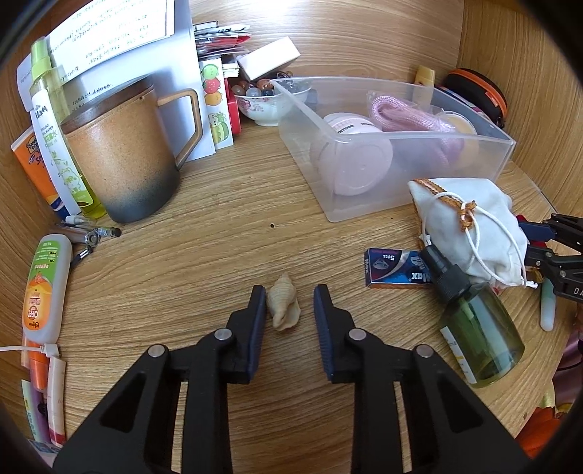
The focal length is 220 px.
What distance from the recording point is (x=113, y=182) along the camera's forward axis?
12.8 cm

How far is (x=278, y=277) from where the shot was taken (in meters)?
0.14

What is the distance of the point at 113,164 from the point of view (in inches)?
4.71

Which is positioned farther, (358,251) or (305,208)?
(305,208)

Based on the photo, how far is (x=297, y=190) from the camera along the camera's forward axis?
0.19 m

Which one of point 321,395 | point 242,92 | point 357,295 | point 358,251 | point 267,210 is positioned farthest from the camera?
point 242,92

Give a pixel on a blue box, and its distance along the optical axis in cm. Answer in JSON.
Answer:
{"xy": [394, 268], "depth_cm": 13.2}

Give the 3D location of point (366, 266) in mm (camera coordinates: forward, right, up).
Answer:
(139, 48, -20)

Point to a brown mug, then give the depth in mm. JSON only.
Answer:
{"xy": [120, 160], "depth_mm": 122}

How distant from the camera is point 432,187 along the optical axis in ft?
0.42

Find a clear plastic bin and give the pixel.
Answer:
(400,200)

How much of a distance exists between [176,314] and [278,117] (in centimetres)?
22.3

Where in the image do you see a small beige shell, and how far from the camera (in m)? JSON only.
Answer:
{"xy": [284, 308], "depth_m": 0.112}

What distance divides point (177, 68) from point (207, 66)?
3.3 centimetres

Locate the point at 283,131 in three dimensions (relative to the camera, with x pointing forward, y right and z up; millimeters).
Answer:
(226, -9, 114)

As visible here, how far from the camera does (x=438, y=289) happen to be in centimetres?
10.6

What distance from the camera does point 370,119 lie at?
0.704ft

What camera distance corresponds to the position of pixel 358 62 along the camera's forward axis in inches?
11.48

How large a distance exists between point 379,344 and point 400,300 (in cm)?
6.8

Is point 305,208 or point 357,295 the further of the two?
point 305,208

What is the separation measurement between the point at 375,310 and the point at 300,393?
0.212 feet
